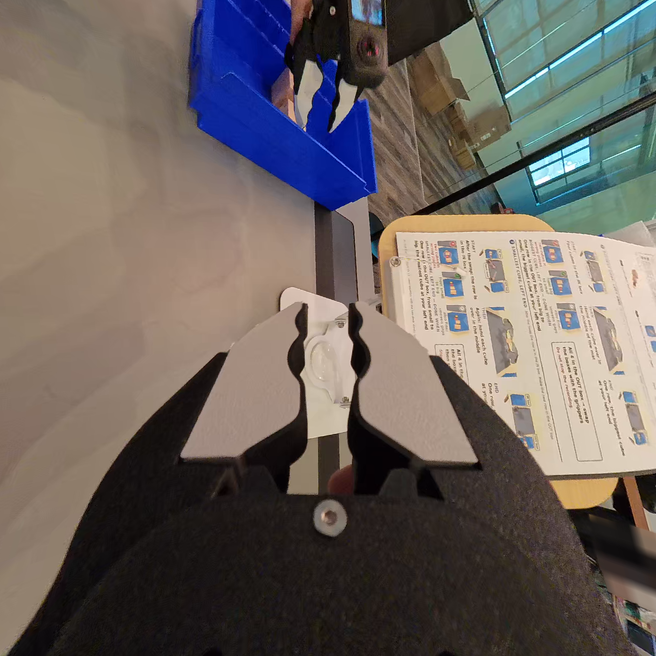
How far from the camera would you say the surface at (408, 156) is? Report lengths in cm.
about 307.1cm
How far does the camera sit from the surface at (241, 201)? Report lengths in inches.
about 15.7in
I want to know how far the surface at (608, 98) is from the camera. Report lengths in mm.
about 4498mm
